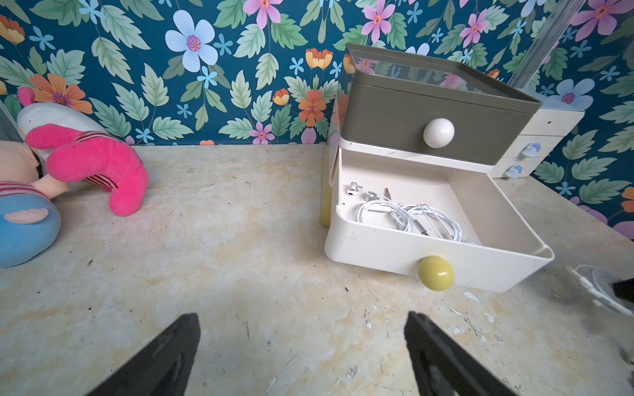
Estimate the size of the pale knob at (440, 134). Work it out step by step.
True span ≈ 2.8 cm
Endpoints: (429, 123), (448, 142)
Span in pixels = √((448 - 429)² + (142 - 123)²) = 27 px
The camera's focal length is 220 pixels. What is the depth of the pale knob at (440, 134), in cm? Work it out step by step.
Distance from the camera = focal length × true span / span in pixels = 220 × 2.8 / 27 = 22.8 cm
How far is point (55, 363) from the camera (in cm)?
20.0
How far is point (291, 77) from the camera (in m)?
0.496
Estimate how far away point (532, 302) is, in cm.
31.7
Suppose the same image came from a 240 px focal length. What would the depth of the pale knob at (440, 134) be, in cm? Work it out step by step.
Distance from the camera = focal length × true span / span in pixels = 240 × 2.8 / 27 = 24.9 cm
